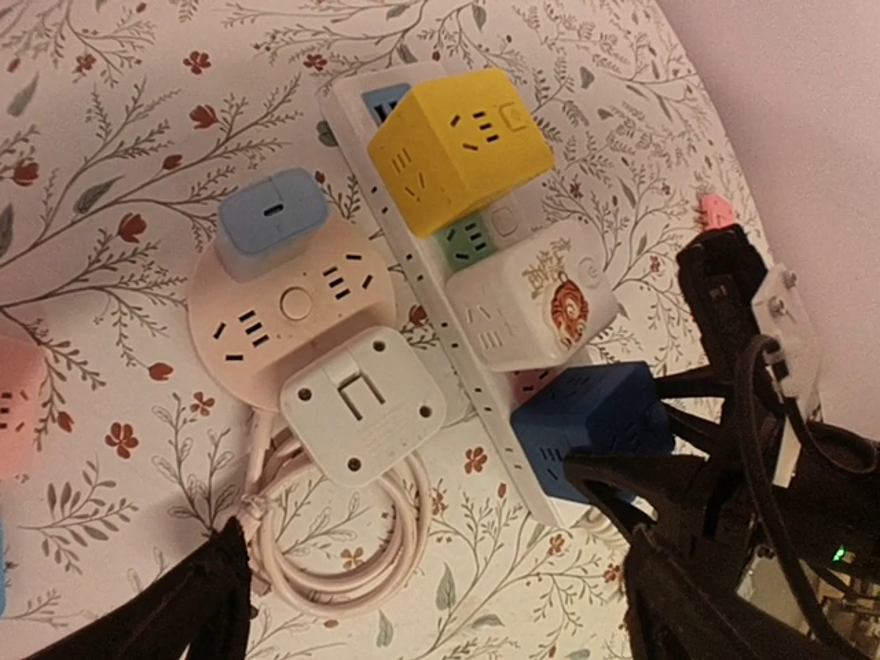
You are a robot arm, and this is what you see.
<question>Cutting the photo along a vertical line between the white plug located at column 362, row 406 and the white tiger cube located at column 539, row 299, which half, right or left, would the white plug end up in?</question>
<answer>left</answer>
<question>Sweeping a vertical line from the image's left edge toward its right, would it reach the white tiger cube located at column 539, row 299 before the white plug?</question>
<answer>no</answer>
